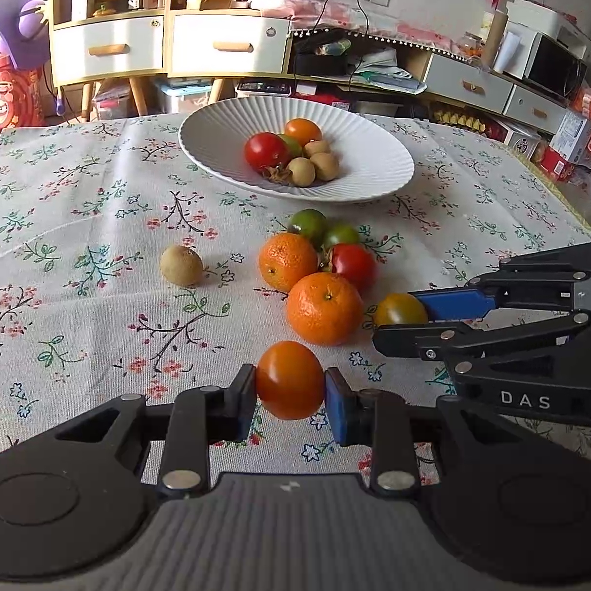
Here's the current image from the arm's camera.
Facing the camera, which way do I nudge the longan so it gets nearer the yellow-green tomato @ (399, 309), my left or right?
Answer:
left
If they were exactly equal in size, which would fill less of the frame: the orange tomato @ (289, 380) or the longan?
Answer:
the longan
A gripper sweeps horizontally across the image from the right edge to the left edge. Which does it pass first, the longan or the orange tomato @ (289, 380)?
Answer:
the orange tomato
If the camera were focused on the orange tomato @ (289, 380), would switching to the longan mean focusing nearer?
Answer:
no
